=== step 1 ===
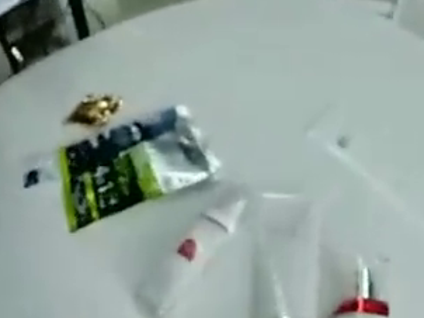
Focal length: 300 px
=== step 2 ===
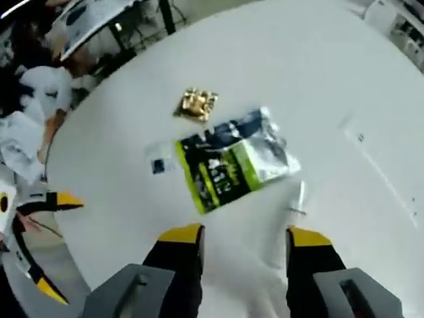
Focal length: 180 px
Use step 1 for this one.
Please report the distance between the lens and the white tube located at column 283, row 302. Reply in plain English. 0.22 metres from the camera.
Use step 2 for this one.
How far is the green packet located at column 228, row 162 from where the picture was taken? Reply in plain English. Roughly 0.26 metres.
